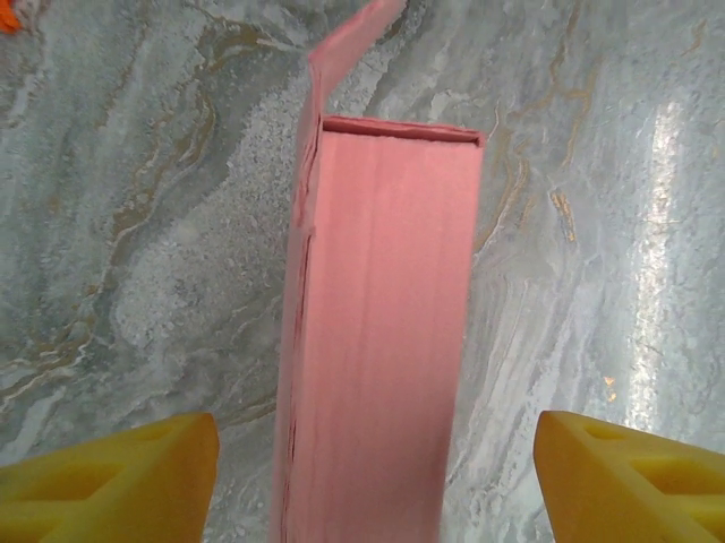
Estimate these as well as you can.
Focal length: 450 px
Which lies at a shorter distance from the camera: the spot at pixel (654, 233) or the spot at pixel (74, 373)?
the spot at pixel (654, 233)

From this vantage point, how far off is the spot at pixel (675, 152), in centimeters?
18.9 cm

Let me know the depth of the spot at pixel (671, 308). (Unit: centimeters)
19.3 cm

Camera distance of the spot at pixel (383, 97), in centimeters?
20.3 cm

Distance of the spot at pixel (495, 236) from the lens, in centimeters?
20.1 cm

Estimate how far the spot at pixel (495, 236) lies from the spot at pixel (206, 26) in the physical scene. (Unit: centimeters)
16.9 cm

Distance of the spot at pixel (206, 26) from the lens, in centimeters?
21.0 cm

